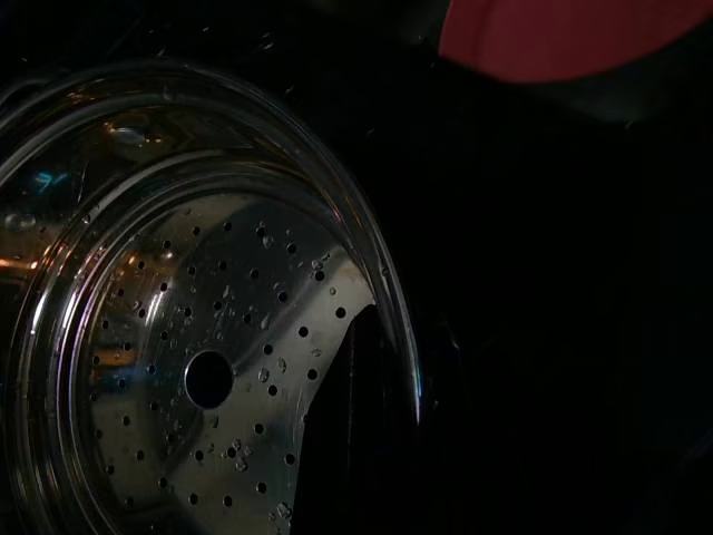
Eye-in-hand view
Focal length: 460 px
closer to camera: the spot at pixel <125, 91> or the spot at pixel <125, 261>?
spot at pixel <125, 91>
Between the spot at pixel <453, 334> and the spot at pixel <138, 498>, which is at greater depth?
spot at pixel <138, 498>
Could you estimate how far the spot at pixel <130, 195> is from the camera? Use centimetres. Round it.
21
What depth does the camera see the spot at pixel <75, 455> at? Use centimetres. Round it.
22
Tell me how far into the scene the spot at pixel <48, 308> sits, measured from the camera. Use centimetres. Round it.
22
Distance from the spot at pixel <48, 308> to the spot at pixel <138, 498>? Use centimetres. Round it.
10
